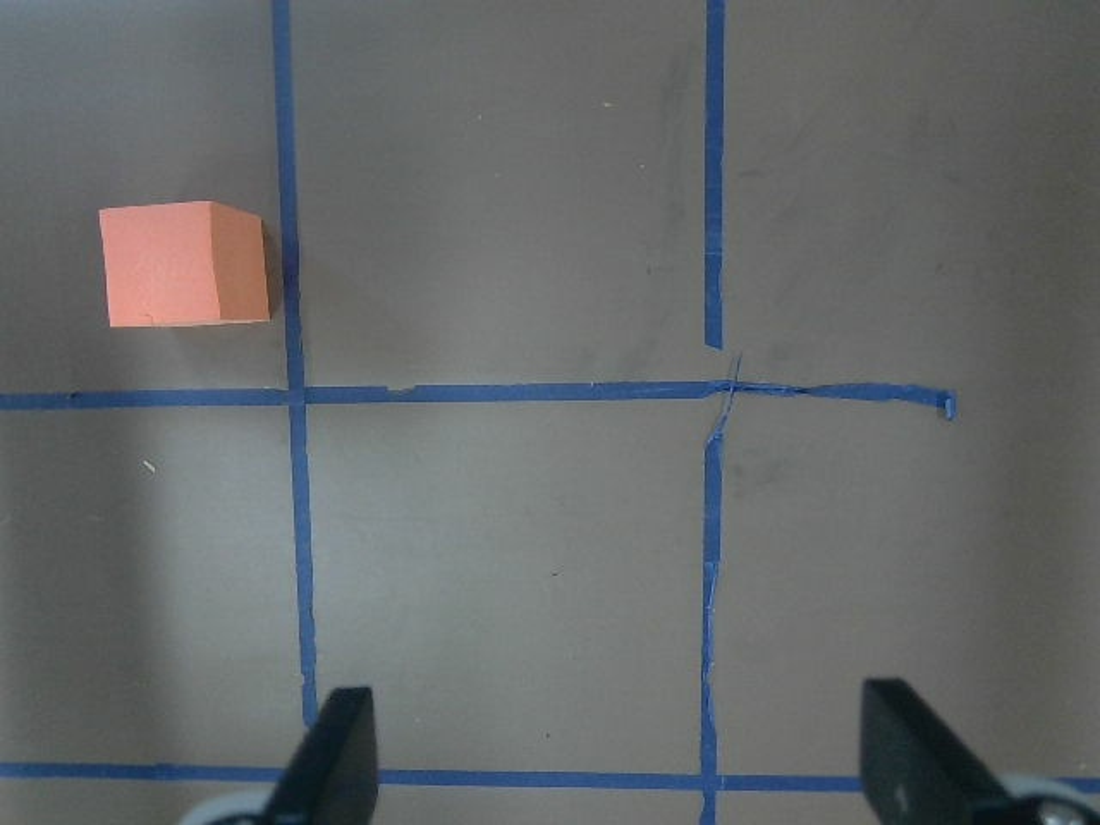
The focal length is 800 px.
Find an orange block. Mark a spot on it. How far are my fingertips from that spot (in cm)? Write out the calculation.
Where the fingertips would meet: at (612, 703), depth ~ 16.0 cm
Orange block: at (184, 262), depth ~ 41.0 cm
Forward = object depth - fingertip depth = 41.0 - 16.0 = 25.0 cm
Right of the fingertips ~ -20.1 cm
Down from the fingertips ~ -13.7 cm
Total distance = sqrt(forward**2 + right**2 + down**2) = sqrt(25.0**2 + (-20.1)**2 + (-13.7)**2) = 34.9 cm
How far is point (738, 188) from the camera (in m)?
0.446
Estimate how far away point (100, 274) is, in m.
0.475
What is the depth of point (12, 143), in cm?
47.0
